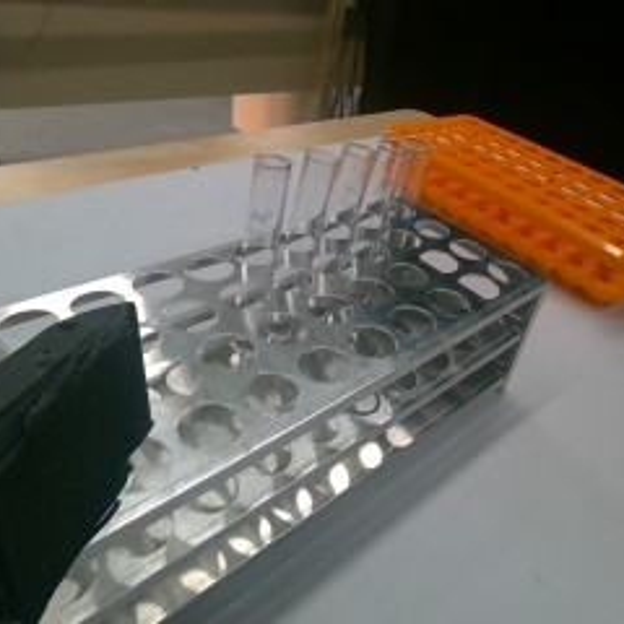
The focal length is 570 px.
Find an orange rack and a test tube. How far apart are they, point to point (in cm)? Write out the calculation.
Orange rack: at (575, 224), depth ≈ 39.3 cm
Test tube: at (269, 180), depth ≈ 23.5 cm
Difference in the image plane ≈ 18.8 cm
Depth difference = 39.3 − 23.5 = 15.8 cm
Distance = √(difference in the image plane² + depth difference²) = √(18.8² + 15.8²) = 24.6 cm
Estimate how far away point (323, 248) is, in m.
0.260
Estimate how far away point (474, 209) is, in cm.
45.1
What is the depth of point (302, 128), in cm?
64.4
